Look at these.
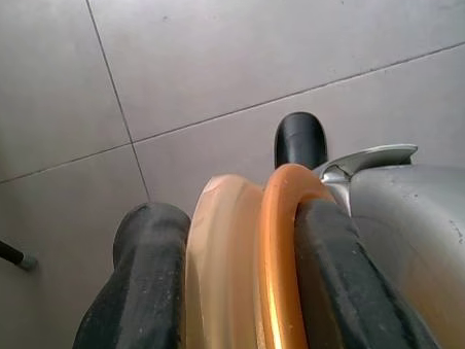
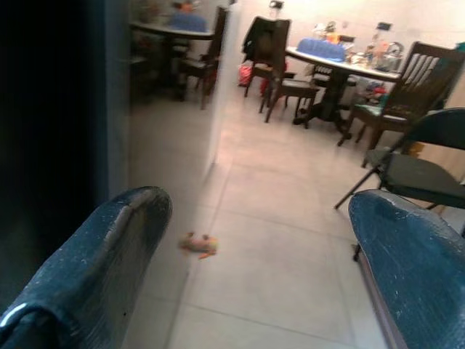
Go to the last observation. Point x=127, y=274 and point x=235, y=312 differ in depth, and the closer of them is point x=127, y=274.
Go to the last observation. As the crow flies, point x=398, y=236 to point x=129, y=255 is 7cm.
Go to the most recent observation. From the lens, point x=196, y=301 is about 91cm away.
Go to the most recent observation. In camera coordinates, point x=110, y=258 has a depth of 6cm.
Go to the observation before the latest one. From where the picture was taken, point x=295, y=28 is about 61cm away.
